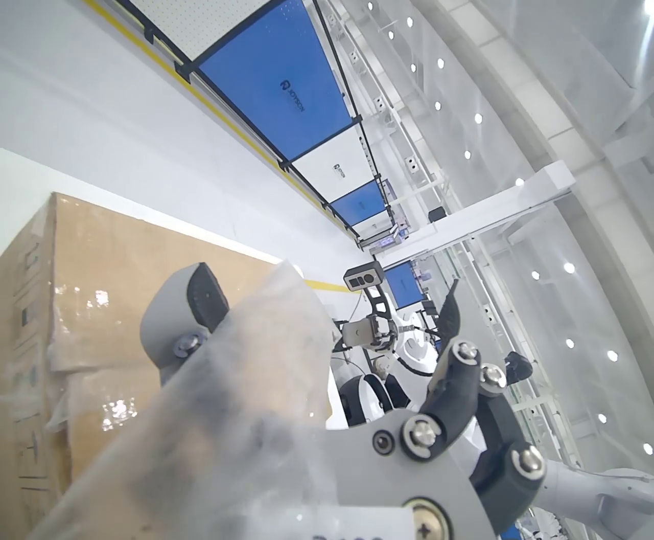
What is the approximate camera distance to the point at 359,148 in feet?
10.432

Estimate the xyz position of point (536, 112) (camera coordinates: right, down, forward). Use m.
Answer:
(3.933, -3.029, 4.338)

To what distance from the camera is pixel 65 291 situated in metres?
0.137

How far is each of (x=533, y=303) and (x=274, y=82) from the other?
706.0 cm

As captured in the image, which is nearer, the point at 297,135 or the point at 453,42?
the point at 297,135

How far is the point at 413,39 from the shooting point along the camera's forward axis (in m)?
5.514

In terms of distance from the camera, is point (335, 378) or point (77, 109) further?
point (335, 378)

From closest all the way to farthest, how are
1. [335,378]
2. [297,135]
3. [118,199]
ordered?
[118,199], [335,378], [297,135]

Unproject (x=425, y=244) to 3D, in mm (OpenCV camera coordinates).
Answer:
(2137, -579, 5513)

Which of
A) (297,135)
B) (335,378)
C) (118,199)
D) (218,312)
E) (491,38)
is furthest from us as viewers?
(491,38)

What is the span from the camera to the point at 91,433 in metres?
0.122

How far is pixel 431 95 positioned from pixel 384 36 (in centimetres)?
197.9

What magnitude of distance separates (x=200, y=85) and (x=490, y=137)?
5.855 meters

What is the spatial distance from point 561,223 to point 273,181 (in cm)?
572.5

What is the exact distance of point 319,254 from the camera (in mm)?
3058

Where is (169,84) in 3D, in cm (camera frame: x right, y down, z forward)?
(-108.8, -125.2, 154.9)

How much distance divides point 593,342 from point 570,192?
128.34 inches

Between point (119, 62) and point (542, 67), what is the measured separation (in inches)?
254.46

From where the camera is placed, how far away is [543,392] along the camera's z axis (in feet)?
18.865

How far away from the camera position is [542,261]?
544.0 cm

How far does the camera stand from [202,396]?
0.213ft

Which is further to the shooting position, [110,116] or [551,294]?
[551,294]

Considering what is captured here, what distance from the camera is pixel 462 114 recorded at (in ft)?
17.886
